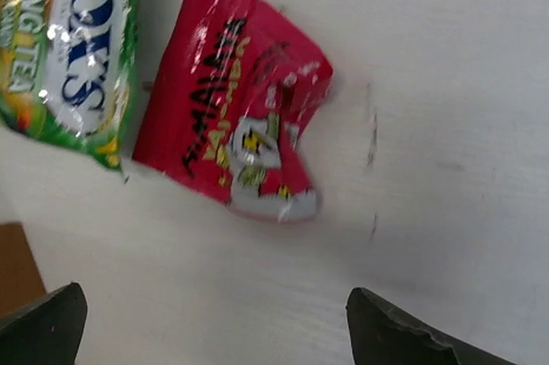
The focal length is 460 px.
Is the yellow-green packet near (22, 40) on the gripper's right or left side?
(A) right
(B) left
(B) left
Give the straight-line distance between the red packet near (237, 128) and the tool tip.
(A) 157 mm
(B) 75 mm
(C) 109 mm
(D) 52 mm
(B) 75 mm
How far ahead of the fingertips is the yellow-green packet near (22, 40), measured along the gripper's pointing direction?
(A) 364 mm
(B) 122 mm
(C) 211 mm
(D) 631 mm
(B) 122 mm
